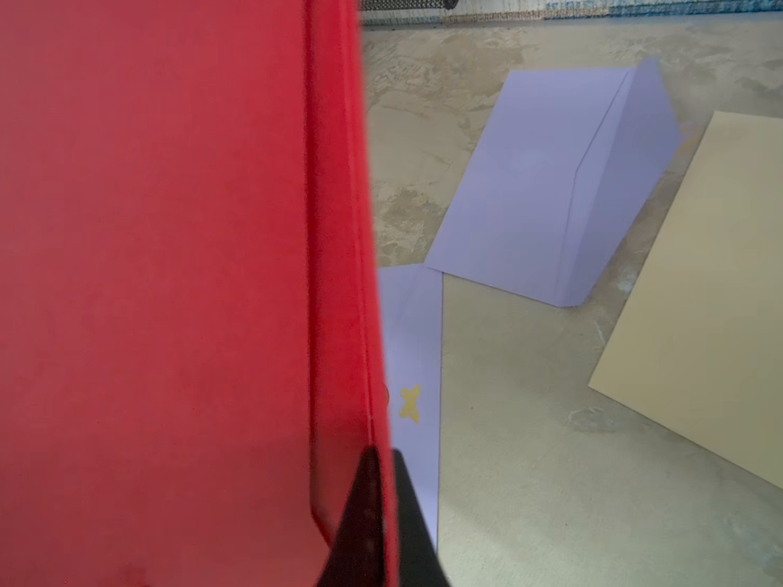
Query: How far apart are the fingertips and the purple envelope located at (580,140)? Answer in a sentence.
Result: The gap between the jaw tips and the purple envelope located at (580,140) is about 31.5 centimetres.
